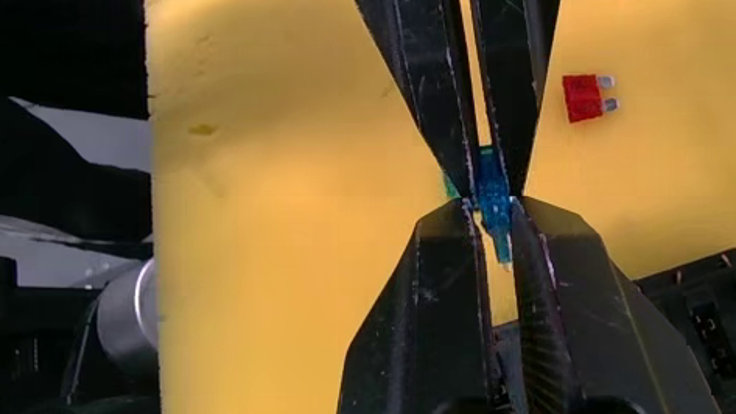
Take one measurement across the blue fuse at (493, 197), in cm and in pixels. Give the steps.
Real size ≈ 1.5 cm
Opposite edges: (493, 147), (493, 238)
Size in pixels = 238 − 147 = 91 px
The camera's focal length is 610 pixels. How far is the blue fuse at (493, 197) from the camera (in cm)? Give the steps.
Distance = focal length × real size ÷ size in pixels = 610 × 1.5 ÷ 91 = 10.1 cm
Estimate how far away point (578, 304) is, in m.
0.068
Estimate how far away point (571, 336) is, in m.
0.064
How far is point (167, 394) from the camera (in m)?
0.244
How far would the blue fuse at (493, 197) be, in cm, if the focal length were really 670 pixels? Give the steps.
Distance = focal length × real size ÷ size in pixels = 670 × 1.5 ÷ 91 = 11.0 cm
